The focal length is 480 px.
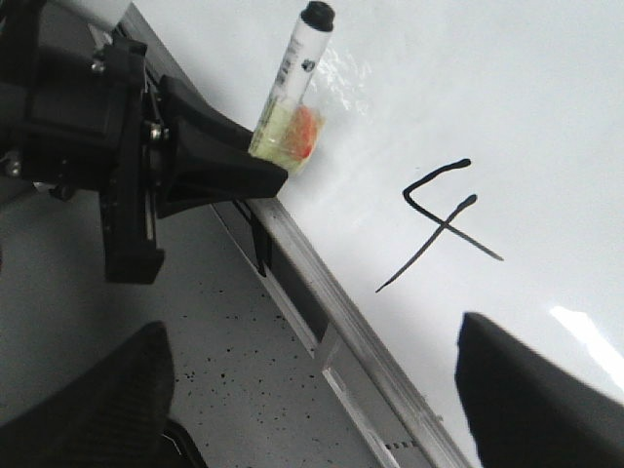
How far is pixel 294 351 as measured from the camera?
1.137 meters

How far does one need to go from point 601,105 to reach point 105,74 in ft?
0.735

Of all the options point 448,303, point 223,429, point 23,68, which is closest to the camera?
point 23,68

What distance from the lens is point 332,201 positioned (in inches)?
12.01

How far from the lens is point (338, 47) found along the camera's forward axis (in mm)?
299

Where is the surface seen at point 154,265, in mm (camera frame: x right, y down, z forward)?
(-65, 17, 192)

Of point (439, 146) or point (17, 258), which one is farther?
point (17, 258)

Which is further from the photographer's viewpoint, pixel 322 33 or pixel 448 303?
pixel 448 303

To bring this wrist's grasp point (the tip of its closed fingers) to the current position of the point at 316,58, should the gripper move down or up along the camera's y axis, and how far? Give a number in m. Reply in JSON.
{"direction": "up", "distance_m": 0.105}

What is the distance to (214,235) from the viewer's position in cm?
126.8

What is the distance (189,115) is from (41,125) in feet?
0.227

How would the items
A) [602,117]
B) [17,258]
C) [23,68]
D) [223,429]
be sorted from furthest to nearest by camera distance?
[17,258] → [223,429] → [602,117] → [23,68]

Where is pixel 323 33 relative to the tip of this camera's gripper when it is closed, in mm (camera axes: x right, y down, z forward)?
(2, -113, 86)

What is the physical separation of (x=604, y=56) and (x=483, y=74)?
55 millimetres

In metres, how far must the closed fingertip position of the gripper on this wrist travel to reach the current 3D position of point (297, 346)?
1.057

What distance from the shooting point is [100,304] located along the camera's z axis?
3.899ft

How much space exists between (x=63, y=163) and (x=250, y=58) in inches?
6.83

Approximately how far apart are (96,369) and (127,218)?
0.107 metres

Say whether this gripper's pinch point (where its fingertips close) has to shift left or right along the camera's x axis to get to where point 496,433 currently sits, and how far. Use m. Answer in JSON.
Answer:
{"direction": "right", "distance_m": 0.035}

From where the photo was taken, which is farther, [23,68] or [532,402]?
[23,68]

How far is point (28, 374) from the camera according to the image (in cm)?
110.1

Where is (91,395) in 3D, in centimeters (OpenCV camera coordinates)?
(-3.7, 2.8, 7.9)

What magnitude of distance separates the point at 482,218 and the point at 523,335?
6.4cm

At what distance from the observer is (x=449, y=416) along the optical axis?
0.270 m

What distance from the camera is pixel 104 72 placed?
0.653 ft

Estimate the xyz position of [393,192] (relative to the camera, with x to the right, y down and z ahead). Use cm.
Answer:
(4.6, -1.9, 28.4)

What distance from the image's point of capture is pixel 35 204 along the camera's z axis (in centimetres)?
126.7
